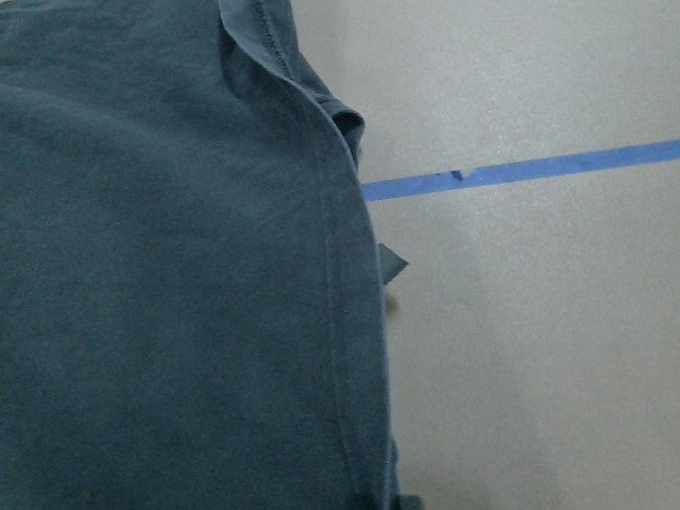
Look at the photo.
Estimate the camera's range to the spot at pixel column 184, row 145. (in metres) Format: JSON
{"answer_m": 0.253}
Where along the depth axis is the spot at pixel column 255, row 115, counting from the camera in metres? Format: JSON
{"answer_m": 0.250}
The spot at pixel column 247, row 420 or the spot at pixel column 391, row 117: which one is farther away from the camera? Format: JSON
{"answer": "spot at pixel column 391, row 117"}
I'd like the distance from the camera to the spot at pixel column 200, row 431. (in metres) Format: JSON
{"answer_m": 0.201}
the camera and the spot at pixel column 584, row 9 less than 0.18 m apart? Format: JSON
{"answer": false}
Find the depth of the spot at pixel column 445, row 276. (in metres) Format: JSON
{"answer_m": 0.214}
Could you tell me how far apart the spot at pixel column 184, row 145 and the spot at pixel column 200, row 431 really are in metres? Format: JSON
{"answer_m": 0.137}
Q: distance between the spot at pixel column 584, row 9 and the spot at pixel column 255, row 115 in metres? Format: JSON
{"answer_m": 0.185}
